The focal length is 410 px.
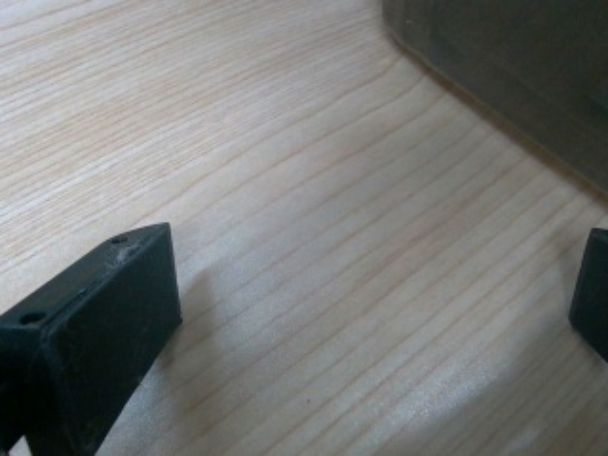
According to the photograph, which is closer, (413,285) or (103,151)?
(413,285)

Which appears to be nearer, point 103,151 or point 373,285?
point 373,285

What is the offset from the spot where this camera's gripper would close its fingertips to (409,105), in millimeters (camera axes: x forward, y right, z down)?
(8, 13, -44)

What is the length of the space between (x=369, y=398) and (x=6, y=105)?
0.438 ft

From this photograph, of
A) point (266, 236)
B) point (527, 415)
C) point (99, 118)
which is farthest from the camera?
point (99, 118)

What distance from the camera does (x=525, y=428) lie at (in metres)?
0.08

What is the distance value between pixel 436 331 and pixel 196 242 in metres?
0.06

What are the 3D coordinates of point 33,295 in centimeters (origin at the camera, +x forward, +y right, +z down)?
(6.5, -4.0, 1.0)

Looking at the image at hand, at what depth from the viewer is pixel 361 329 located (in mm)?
94

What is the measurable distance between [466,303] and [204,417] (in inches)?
2.51

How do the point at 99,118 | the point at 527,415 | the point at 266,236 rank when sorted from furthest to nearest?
1. the point at 99,118
2. the point at 266,236
3. the point at 527,415

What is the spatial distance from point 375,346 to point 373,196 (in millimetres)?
39

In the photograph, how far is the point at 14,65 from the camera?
5.41 inches

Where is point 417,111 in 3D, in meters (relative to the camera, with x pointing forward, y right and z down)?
(0.120, 0.034, -0.035)

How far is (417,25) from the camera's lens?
11.8 cm

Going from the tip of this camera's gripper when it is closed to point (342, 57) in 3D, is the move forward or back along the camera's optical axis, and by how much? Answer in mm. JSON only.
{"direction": "forward", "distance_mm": 18}

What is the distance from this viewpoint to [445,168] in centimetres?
11.1

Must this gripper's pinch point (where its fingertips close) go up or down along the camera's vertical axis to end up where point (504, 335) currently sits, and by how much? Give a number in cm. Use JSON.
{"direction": "down", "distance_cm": 1.7}

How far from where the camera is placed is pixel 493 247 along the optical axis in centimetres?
10.0

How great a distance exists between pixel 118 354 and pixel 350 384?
47mm

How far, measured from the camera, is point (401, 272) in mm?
99

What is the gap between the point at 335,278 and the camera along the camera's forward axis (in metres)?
0.10

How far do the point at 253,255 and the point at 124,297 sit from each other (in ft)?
0.12

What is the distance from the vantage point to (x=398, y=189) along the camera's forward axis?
0.11m

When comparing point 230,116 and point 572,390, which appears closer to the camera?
point 572,390

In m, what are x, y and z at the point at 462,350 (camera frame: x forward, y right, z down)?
(0.090, 0.036, 0.028)

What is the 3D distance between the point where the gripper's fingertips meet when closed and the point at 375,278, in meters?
0.01
